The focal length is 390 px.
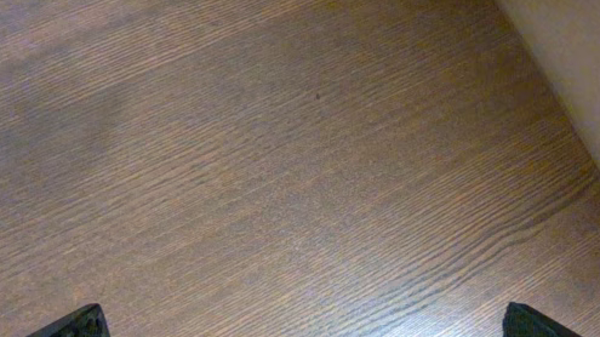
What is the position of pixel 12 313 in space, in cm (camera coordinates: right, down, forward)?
(-20.2, 10.2, 26.9)

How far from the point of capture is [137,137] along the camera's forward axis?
31.0 cm

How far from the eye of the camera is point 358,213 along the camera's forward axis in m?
0.32

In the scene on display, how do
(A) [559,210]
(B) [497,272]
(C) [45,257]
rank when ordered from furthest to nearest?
(A) [559,210] → (B) [497,272] → (C) [45,257]

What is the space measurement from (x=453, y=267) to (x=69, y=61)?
35.5cm

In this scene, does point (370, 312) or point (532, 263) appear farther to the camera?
point (532, 263)

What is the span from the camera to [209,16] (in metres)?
0.34

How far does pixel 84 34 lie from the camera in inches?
12.74

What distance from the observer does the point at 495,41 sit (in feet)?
1.25

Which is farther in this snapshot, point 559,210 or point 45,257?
point 559,210

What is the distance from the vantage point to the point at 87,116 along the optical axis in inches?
12.14

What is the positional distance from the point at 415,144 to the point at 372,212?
7.2 cm

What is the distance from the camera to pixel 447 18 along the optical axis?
1.241 feet

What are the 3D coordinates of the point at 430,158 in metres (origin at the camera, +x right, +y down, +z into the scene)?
(0.113, -0.009, 0.341)

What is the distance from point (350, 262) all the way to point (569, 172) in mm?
222

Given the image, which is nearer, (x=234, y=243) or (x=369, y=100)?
(x=234, y=243)

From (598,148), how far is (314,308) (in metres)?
0.30

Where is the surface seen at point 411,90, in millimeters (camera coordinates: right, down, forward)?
(100, -70, 354)

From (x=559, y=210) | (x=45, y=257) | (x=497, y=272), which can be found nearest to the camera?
(x=45, y=257)

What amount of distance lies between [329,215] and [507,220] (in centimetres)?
15.7

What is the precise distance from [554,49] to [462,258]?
0.21 meters

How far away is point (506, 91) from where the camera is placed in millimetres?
368

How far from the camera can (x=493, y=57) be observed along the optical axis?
0.38 m
